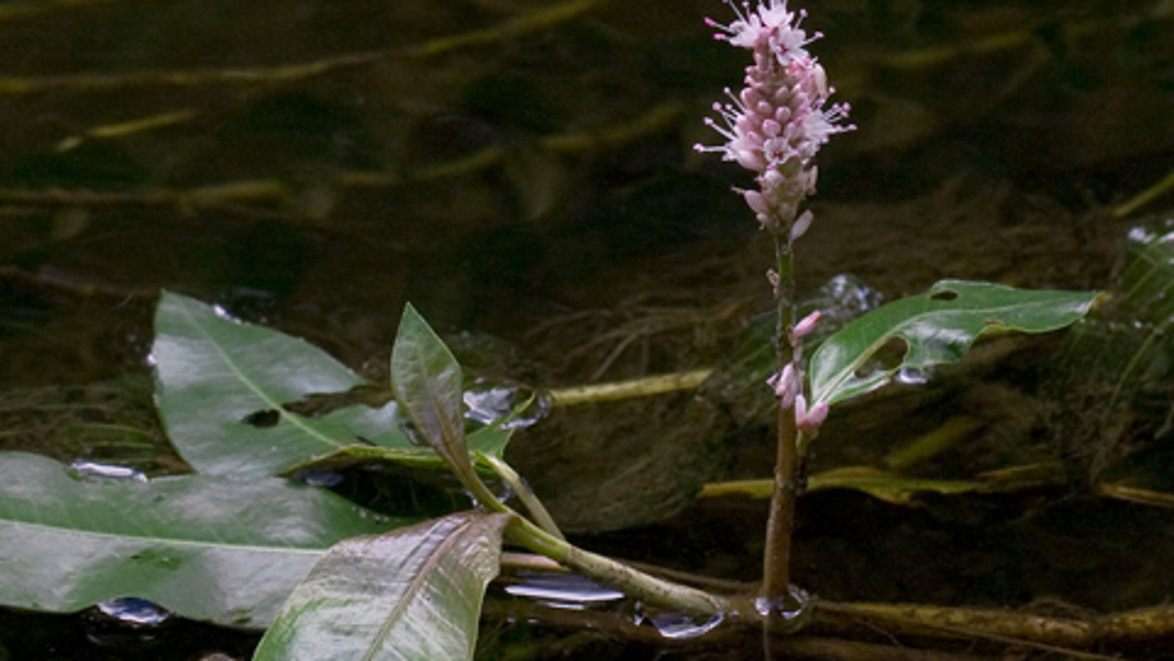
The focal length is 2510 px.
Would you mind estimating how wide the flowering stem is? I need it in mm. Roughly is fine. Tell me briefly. 3 mm wide.
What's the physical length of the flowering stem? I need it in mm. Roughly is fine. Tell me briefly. Estimated 41 mm.
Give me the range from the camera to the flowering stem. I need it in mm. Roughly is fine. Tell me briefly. The depth is 265 mm.
